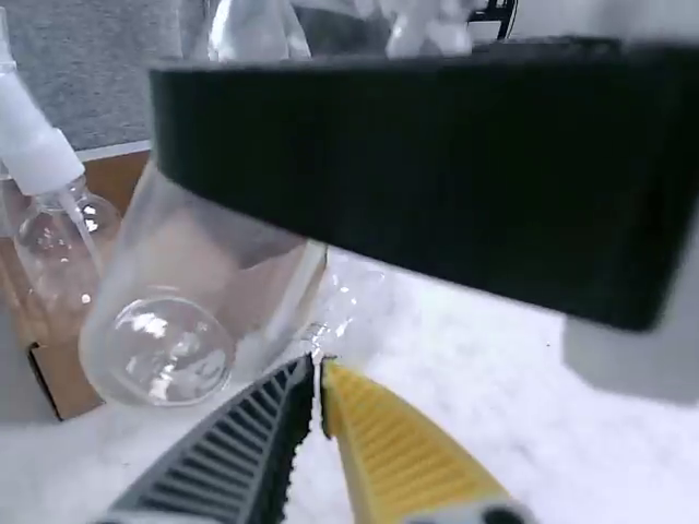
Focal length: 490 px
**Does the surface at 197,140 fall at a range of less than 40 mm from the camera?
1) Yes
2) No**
2)

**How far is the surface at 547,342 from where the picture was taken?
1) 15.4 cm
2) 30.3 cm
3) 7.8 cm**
2)

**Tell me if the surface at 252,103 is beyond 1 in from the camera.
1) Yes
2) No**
1)

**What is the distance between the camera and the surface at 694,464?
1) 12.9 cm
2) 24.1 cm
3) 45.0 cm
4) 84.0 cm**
2)

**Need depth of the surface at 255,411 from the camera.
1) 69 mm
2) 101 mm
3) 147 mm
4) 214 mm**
2)

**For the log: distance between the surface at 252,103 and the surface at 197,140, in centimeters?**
1.3 cm

